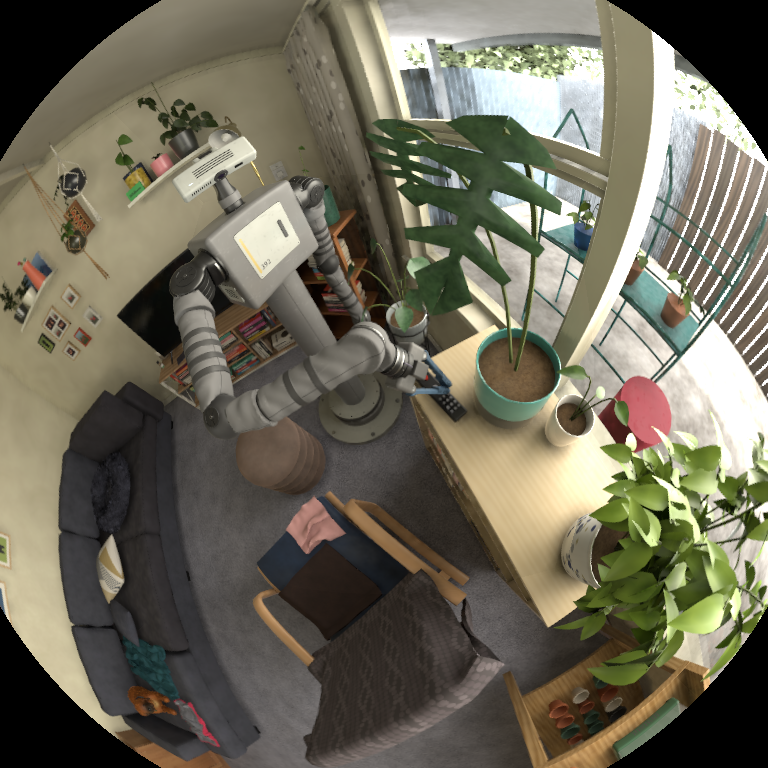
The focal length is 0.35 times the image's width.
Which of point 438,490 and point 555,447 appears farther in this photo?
point 438,490

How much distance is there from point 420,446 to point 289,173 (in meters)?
1.914

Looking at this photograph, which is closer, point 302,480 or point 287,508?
point 302,480

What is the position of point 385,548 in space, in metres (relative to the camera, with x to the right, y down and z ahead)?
(0.005, 0.570, 0.808)

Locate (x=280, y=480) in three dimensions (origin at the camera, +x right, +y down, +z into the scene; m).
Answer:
(-0.499, 0.466, 1.168)

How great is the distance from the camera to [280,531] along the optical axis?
1.363 m

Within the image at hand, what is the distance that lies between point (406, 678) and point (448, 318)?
4.655ft

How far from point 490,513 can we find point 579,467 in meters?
0.256

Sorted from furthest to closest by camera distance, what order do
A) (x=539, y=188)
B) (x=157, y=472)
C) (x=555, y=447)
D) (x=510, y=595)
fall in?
(x=157, y=472)
(x=510, y=595)
(x=555, y=447)
(x=539, y=188)

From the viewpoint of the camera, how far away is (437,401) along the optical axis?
67.9 cm

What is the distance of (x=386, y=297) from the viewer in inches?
74.75

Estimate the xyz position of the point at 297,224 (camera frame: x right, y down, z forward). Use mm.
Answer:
(-264, -487, 687)

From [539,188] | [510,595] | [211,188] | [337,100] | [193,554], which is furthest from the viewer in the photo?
[193,554]

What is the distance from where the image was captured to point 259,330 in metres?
1.748

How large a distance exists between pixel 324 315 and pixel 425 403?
5.095 feet

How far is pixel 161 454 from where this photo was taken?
167.2 centimetres

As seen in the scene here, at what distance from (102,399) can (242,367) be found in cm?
123.6

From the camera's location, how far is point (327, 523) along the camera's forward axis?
3.197 feet

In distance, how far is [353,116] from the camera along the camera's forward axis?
0.687m

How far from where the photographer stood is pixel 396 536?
1236mm

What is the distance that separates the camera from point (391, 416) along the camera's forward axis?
1.533m

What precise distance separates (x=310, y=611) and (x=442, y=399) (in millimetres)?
1062

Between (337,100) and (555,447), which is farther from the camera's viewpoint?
(337,100)
